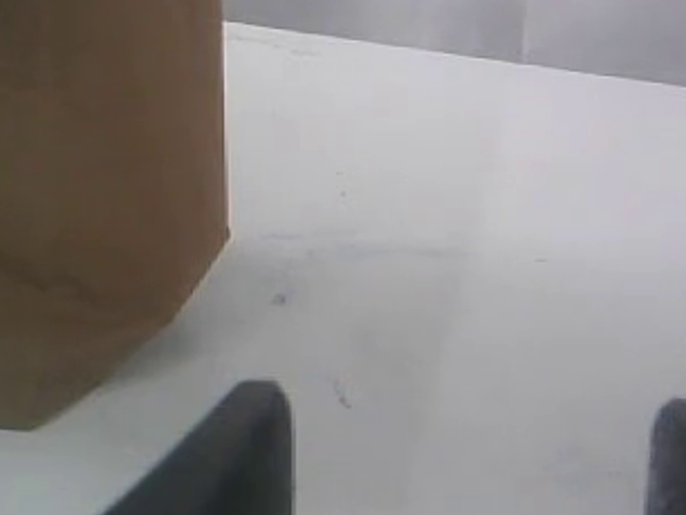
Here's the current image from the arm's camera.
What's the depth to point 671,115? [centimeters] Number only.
67.8
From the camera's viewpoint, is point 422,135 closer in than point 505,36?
Yes
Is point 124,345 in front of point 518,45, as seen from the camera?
Yes
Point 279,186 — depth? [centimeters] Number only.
57.4
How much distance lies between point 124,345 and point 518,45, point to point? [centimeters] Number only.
46.6
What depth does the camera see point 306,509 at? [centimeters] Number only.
38.5
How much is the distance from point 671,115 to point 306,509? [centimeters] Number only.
40.5
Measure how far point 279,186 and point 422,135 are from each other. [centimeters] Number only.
10.4
